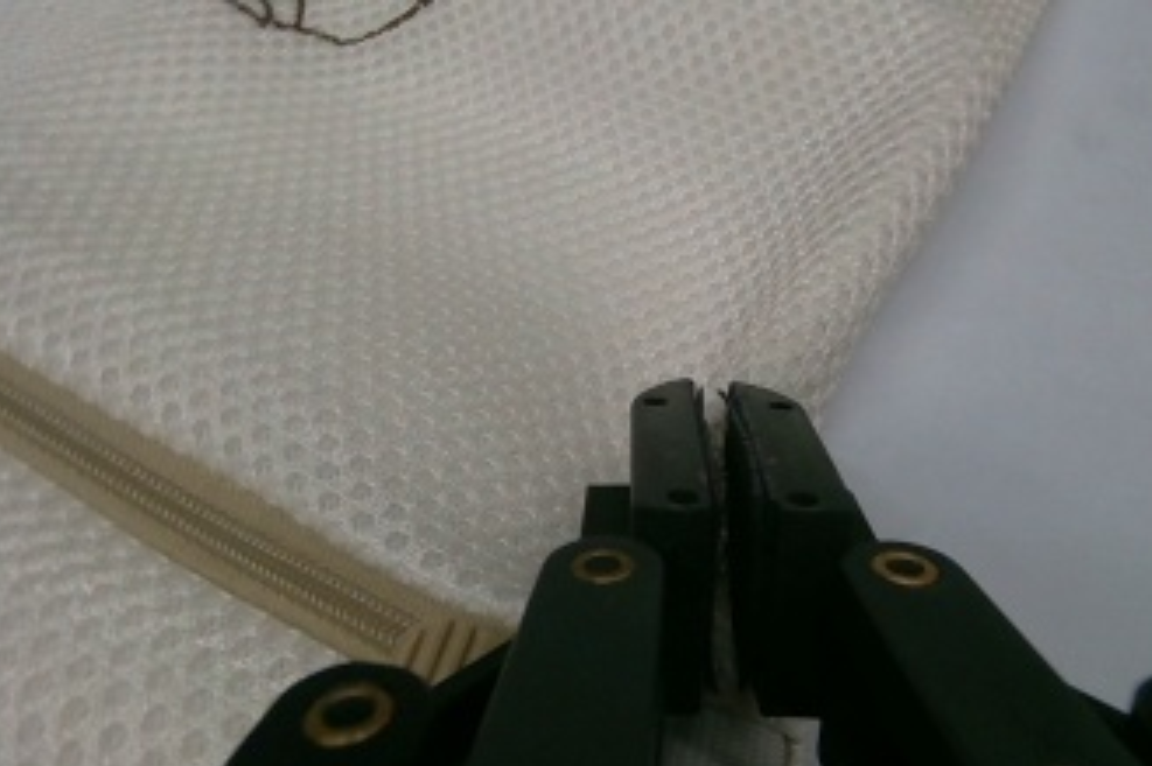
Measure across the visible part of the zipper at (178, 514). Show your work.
True size ≈ 1.2 cm
Edges: (161, 547), (205, 467)
Size in pixels = √((205 - 161)² + (547 - 467)²) = 91 px
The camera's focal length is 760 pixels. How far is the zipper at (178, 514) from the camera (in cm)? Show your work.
Distance from the camera = focal length × true size / size in pixels = 760 × 1.2 / 91 = 10.0 cm
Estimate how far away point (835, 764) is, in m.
0.073
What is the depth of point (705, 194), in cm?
14.6
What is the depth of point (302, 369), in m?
0.113
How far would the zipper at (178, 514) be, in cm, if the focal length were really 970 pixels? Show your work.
Distance from the camera = focal length × true size / size in pixels = 970 × 1.2 / 91 = 12.8 cm
